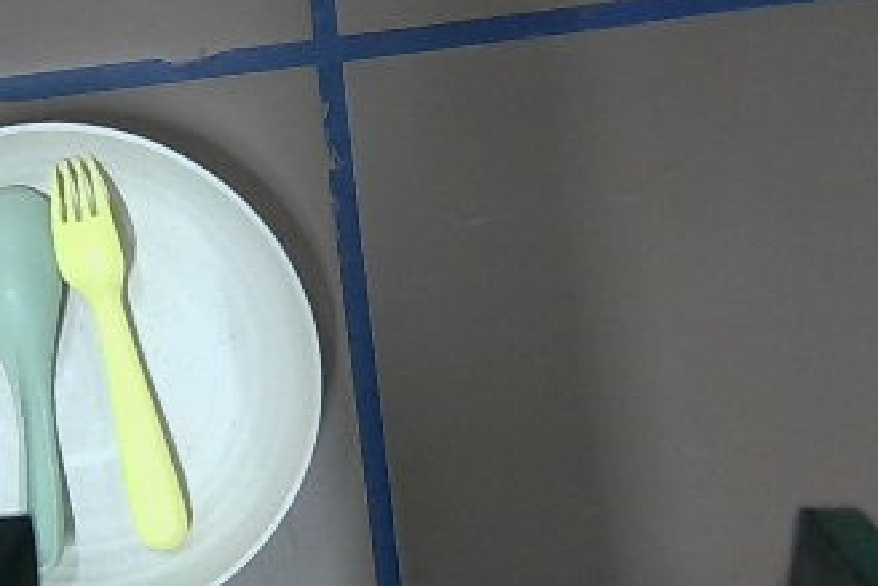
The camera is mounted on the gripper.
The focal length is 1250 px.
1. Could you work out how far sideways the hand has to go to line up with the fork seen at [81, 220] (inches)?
Left: 4.3 inches.
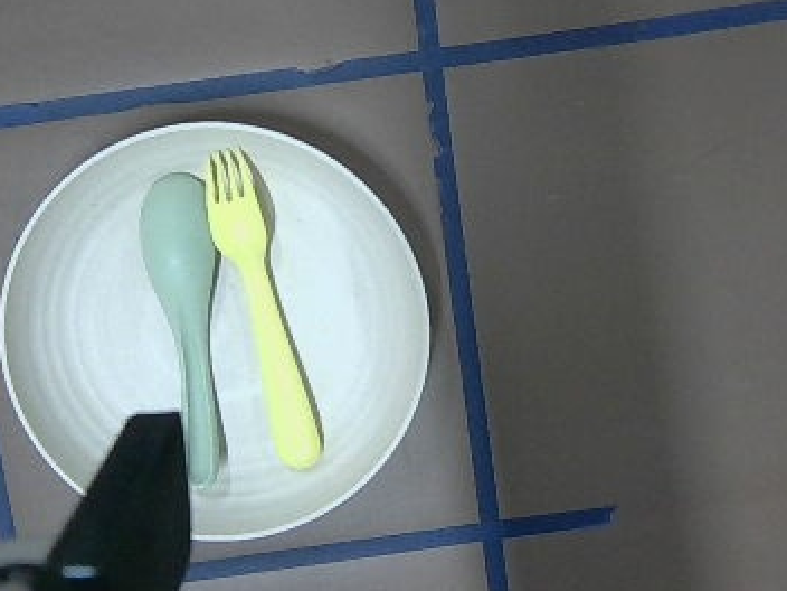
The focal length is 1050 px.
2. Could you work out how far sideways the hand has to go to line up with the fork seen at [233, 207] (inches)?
Left: 4.2 inches.
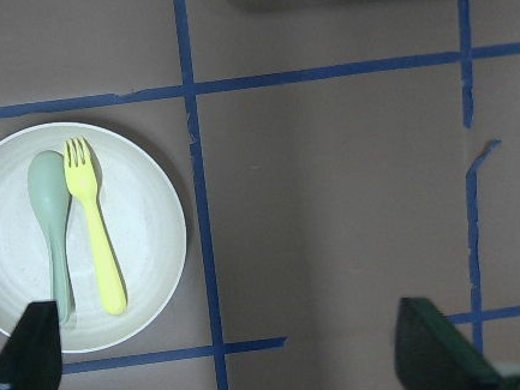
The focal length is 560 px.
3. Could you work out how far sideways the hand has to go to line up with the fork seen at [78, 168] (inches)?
Left: 4.3 inches.
